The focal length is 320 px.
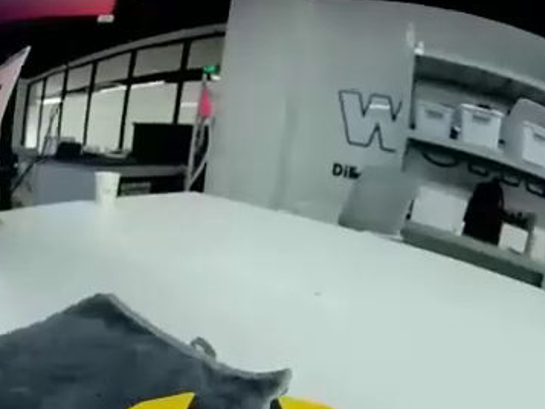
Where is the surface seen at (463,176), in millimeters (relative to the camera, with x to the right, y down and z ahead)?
(1536, -277, 2272)

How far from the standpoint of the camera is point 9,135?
0.583 metres

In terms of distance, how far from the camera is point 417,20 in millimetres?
2334

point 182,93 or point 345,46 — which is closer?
point 345,46

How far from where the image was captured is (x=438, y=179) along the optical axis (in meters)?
2.363

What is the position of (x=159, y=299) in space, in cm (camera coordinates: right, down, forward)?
(-12.7, 10.7, 33.8)

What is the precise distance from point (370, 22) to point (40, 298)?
3.081m

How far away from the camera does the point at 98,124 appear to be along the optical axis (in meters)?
4.381

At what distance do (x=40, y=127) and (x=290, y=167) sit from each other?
466.1 cm

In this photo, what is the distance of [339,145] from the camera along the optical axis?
2.707 meters

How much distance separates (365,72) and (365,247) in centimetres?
226.2

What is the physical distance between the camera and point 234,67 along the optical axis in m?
2.801

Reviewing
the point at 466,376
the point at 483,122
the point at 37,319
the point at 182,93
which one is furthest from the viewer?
the point at 182,93

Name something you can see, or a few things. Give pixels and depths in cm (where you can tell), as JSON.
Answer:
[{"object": "shelves", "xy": [525, 167]}, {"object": "turned-up towel", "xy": [6, 405], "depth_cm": 12.1}, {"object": "white table", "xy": [327, 296], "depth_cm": 43.8}]

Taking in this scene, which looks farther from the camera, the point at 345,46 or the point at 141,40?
the point at 141,40

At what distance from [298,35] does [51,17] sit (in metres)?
2.508

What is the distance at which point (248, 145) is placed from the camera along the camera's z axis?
110.97 inches

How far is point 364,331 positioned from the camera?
34.8 cm
